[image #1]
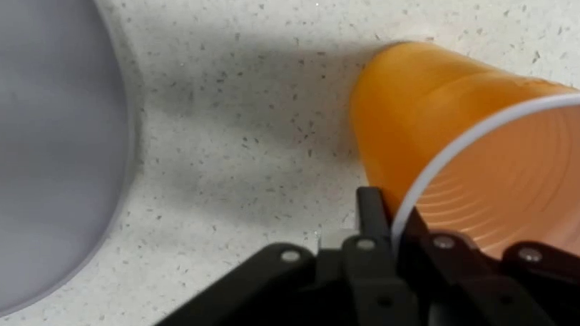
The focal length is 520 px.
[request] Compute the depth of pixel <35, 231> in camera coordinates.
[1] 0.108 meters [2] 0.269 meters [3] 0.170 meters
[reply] 2
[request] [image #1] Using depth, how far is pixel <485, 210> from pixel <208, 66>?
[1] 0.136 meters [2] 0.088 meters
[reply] 1
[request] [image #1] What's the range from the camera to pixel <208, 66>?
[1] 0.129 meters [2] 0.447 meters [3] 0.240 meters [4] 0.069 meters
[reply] 3
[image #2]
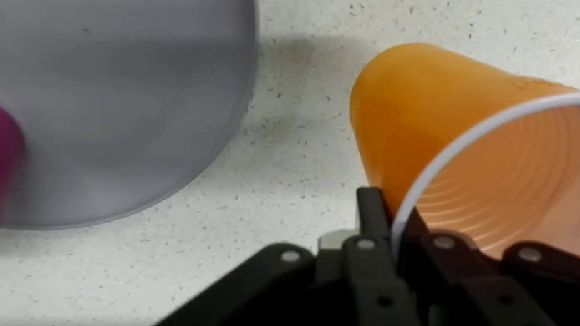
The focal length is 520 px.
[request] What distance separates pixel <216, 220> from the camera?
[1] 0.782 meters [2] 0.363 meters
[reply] 2
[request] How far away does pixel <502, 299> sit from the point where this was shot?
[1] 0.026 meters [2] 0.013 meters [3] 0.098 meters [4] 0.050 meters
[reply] 3
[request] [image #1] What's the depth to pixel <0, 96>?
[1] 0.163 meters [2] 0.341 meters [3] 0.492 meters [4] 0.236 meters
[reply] 4
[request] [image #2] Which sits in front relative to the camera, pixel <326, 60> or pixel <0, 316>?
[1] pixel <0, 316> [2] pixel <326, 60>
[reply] 2
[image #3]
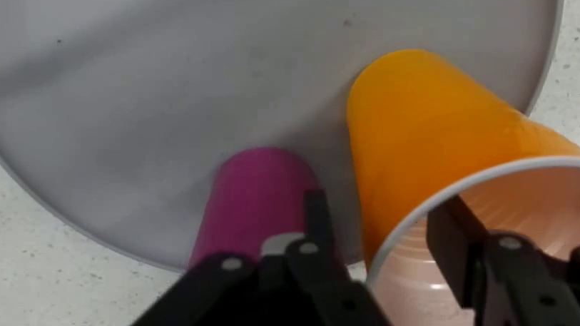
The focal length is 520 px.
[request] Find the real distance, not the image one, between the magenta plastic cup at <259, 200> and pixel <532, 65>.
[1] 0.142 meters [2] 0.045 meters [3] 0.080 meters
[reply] 1
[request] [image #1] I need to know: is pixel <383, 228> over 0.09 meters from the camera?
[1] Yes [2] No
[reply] 1
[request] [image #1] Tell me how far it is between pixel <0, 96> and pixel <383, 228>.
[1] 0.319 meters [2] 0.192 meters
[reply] 2
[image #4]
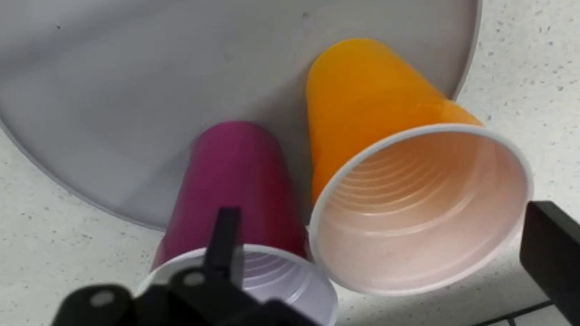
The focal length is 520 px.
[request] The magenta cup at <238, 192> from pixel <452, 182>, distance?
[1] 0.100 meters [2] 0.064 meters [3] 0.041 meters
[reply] 1
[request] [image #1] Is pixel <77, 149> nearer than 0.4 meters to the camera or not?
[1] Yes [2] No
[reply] 1
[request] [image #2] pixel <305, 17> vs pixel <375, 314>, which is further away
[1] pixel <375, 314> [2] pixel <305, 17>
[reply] 2
